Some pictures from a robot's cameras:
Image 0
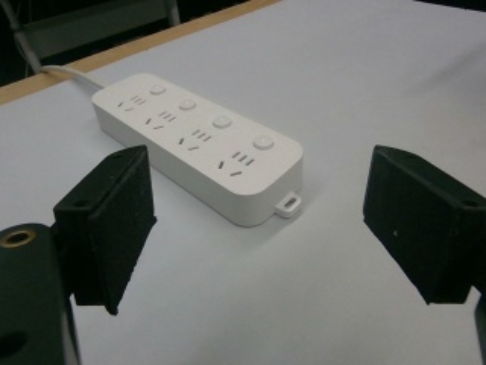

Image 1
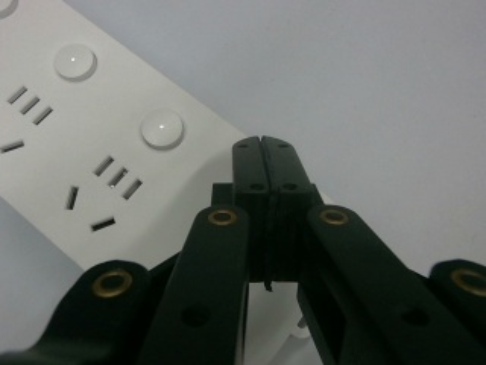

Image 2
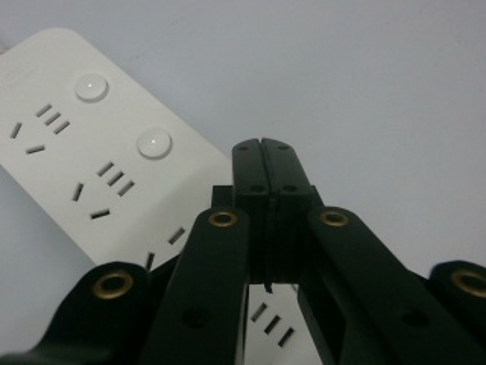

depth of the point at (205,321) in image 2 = 5 cm
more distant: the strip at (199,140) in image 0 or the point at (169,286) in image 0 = the strip at (199,140) in image 0
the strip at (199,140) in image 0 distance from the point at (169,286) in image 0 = 11 cm
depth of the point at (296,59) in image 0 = 40 cm
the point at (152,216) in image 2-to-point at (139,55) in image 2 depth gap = 6 cm
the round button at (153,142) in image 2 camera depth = 14 cm
